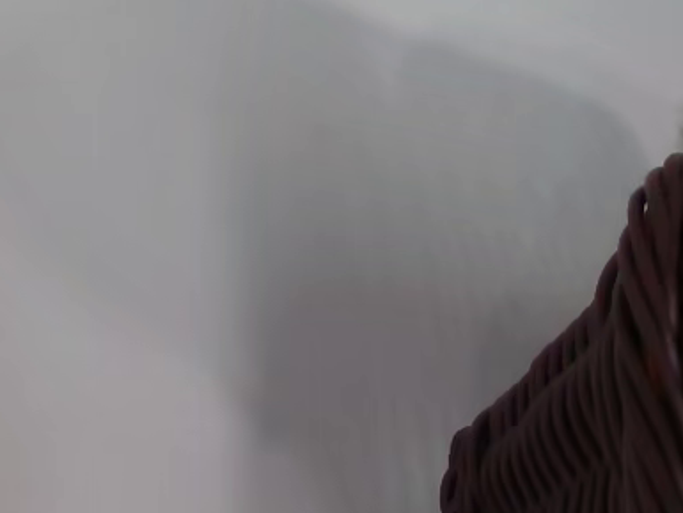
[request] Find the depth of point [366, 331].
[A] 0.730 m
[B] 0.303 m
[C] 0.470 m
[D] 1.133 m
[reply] [B]
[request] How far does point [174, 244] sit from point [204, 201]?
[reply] 0.017 m
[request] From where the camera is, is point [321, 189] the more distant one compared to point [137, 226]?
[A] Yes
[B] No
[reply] [A]
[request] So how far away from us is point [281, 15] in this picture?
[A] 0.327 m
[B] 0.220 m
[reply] [A]
